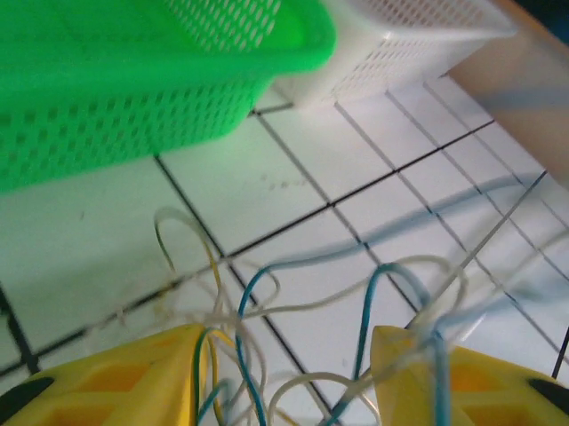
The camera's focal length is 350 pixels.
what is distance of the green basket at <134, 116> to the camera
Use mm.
162 mm.

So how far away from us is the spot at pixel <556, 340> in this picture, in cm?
28.7 cm.

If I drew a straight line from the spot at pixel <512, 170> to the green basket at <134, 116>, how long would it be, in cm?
45.4 cm.

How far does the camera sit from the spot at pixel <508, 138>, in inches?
19.5 in.

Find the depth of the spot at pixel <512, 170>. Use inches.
17.3 in.

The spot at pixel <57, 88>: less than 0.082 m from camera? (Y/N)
N.

